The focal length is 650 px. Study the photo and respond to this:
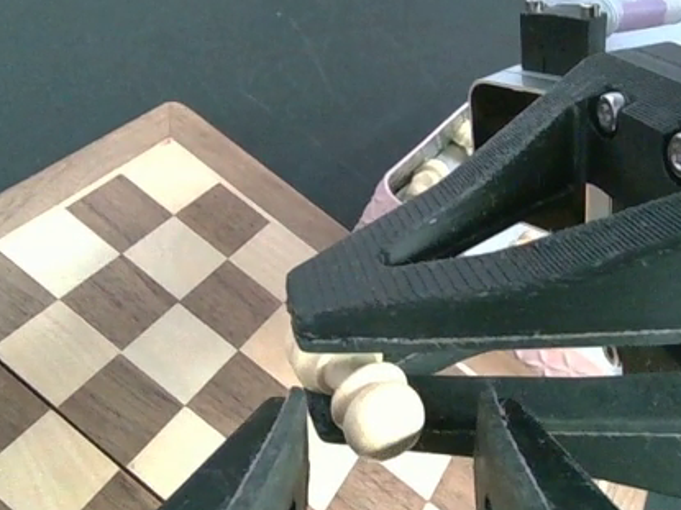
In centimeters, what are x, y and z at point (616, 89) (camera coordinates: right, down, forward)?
(4.8, -2.9, 10.8)

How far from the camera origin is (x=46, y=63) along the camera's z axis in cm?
34.1

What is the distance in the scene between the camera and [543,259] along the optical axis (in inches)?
3.25

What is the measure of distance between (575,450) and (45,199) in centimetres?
23.6

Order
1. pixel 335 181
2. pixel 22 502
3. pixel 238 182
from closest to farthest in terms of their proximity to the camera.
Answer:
pixel 22 502, pixel 238 182, pixel 335 181

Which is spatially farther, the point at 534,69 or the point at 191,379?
the point at 191,379

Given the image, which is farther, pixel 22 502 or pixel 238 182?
pixel 238 182

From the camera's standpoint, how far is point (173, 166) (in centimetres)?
29.7

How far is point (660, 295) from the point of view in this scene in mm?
78

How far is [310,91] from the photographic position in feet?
1.31

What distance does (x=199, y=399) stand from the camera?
0.24 m

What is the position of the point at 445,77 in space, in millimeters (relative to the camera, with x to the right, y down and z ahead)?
(77, -130, 459)

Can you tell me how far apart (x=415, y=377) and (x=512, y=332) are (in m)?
0.03

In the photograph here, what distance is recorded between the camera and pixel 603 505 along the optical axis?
62mm

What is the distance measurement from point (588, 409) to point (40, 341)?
0.648 feet

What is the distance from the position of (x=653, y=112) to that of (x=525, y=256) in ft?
0.12

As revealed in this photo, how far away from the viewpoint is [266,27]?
42.3 centimetres
